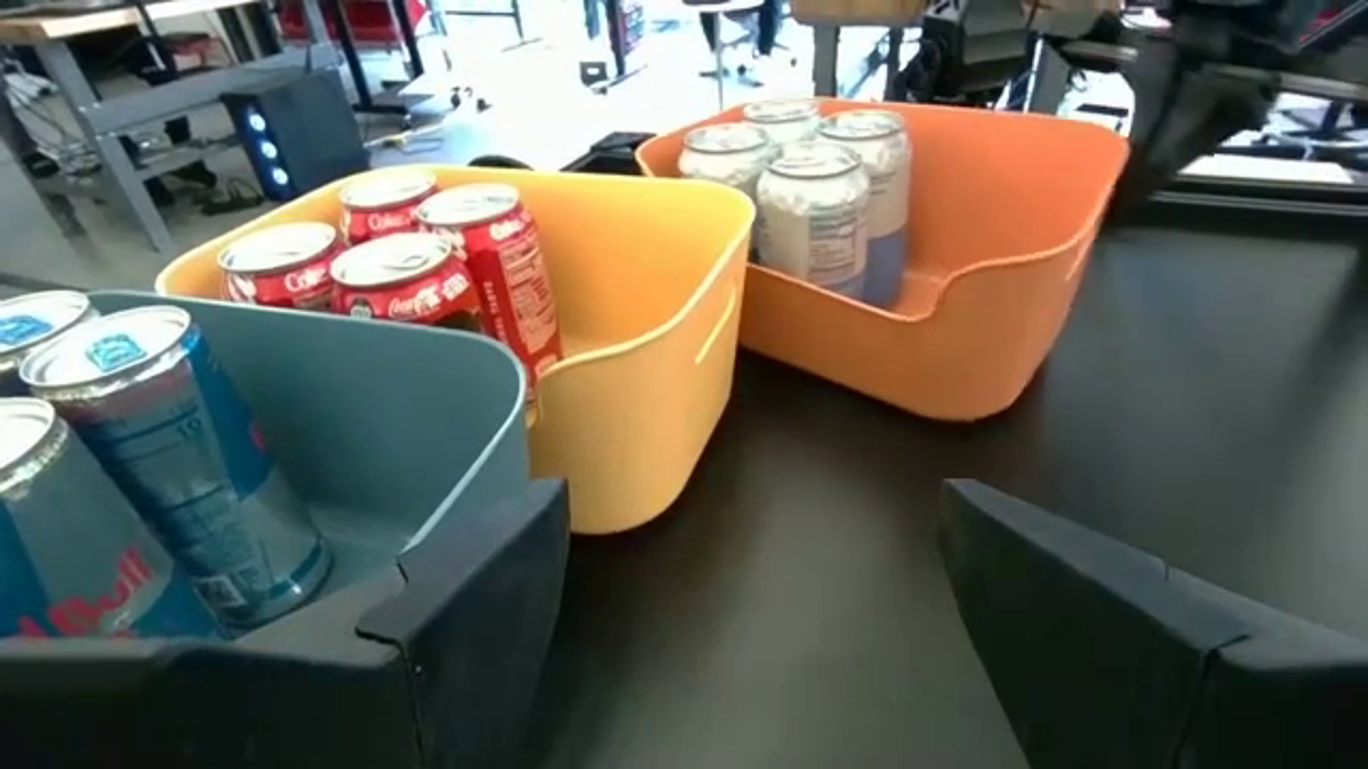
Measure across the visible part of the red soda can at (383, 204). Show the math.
True span ≈ 5.0 cm
Edges: (342, 214), (434, 192)
Span in pixels = √((434 − 342)² + (214 − 192)²) = 95 px
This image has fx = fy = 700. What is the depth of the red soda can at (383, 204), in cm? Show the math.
Depth = focal length × true span ÷ span in pixels = 700 × 5.0 ÷ 95 = 36.8 cm
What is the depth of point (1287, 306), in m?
0.469
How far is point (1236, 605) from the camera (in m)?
0.066
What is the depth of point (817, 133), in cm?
45.7
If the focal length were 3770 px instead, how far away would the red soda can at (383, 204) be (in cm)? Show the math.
Depth = focal length × true span ÷ span in pixels = 3770 × 5.0 ÷ 95 = 198.4 cm
